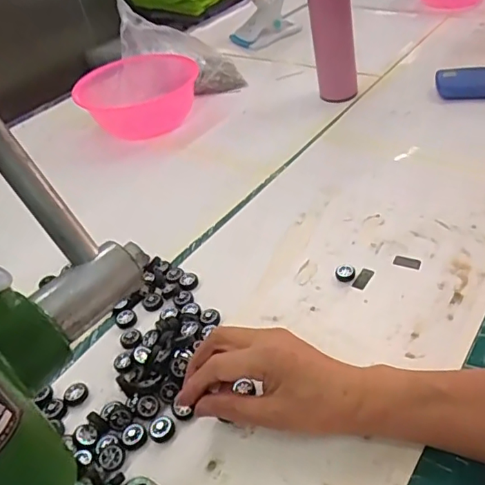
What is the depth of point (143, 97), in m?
0.878
